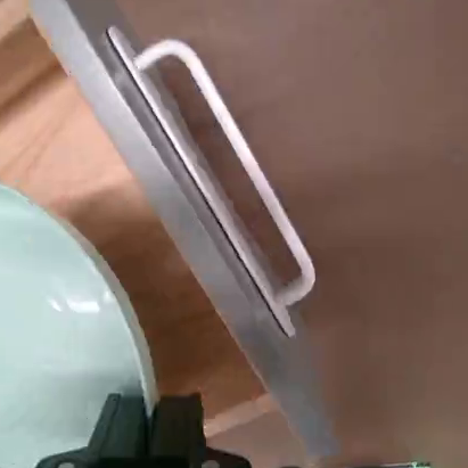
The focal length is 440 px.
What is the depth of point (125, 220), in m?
0.356
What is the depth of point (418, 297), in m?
0.513
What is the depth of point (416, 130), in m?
0.451
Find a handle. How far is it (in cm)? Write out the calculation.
Location: (139, 63)
Opposite edges: (153, 45), (302, 297)
Span in pixels = √((302 - 153)² + (297 - 45)²) = 293 px
Actual span ≈ 16.3 cm
Depth = focal length × actual span / span in pixels = 440 × 16.3 / 293 = 24.5 cm
